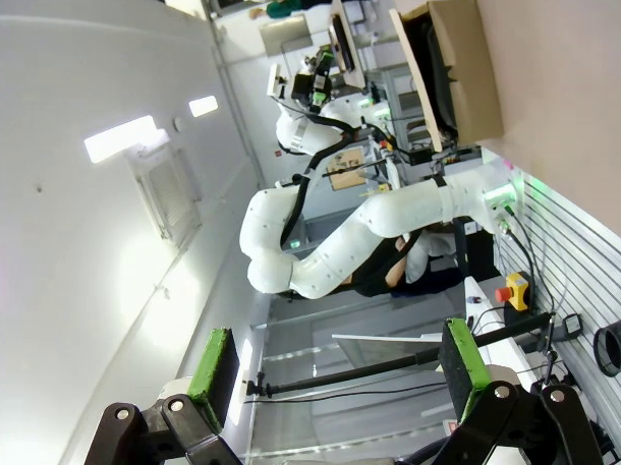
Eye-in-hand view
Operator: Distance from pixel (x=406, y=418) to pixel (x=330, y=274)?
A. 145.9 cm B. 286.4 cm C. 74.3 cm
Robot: B
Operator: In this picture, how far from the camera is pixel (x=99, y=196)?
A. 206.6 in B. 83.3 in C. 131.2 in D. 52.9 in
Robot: B
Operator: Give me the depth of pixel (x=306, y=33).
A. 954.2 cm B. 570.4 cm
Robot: B
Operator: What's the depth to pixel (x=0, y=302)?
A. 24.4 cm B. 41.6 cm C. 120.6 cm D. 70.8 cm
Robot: C
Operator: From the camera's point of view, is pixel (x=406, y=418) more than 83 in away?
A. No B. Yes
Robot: B
